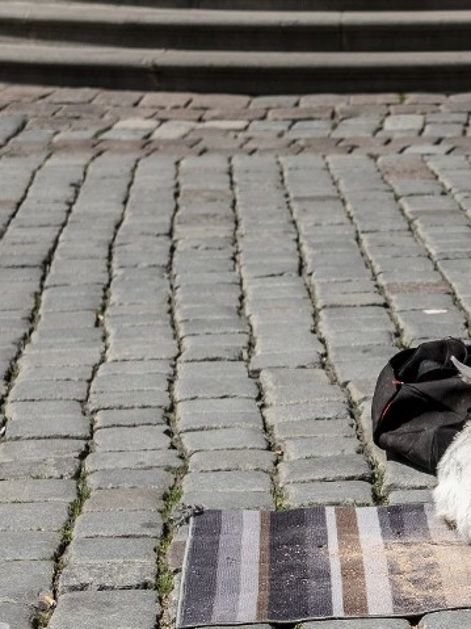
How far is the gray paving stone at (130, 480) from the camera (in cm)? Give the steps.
Opposite edges: (86, 480), (174, 478)
True span ≈ 24.8 cm
Span in pixels = √((174 − 86)² + (480 − 478)²) = 88 px
Focal length ≈ 1480 px
Depth = focal length × true span / span in pixels = 1480 × 24.8 / 88 = 417.1 cm
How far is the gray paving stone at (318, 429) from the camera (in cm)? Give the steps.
Opposite edges: (273, 431), (353, 427)
True span ≈ 24.8 cm
Span in pixels = √((353 − 273)² + (431 − 427)²) = 80 px
Depth = focal length × true span / span in pixels = 1480 × 24.8 / 80 = 458.8 cm
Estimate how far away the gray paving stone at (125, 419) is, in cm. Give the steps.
Opposite edges: (93, 419), (166, 415)
True span ≈ 22.7 cm
Span in pixels = √((166 − 93)² + (419 − 415)²) = 73 px
Depth = focal length × true span / span in pixels = 1480 × 22.7 / 73 = 460.2 cm
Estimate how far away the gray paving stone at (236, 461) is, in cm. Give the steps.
Opposite edges: (188, 460), (274, 460)
True span ≈ 25.0 cm
Span in pixels = 274 − 188 = 86 px
Depth = focal length × true span / span in pixels = 1480 × 25.0 / 86 = 430.2 cm
